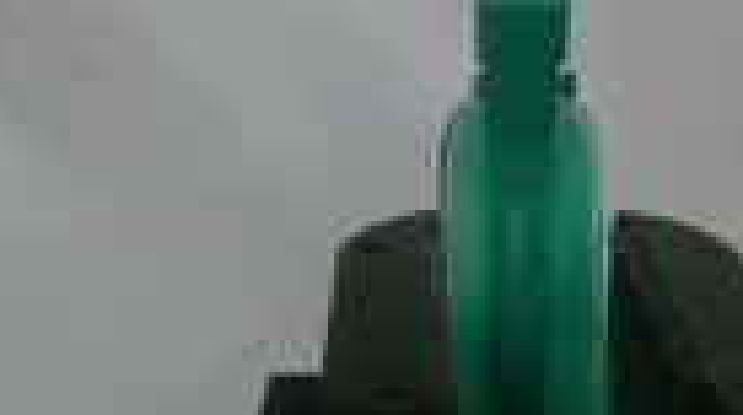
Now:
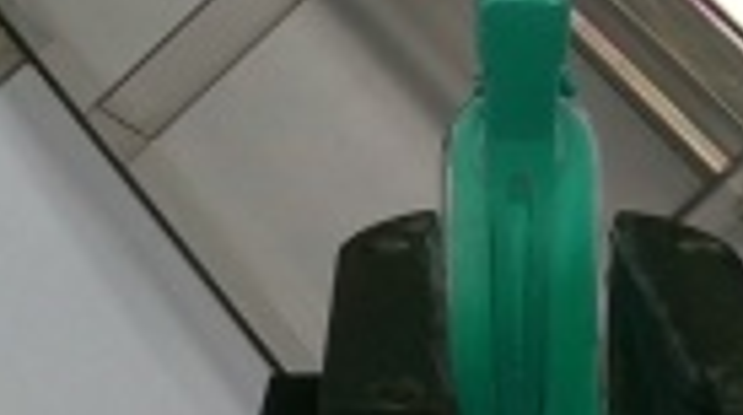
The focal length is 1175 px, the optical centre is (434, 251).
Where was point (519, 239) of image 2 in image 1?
moved
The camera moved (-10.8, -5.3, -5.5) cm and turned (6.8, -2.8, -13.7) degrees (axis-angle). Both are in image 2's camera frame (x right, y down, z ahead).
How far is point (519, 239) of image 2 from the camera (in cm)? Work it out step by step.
Same point in image 1: it moved, so can't triangulate
Estimated depth ≈ 9.4 cm
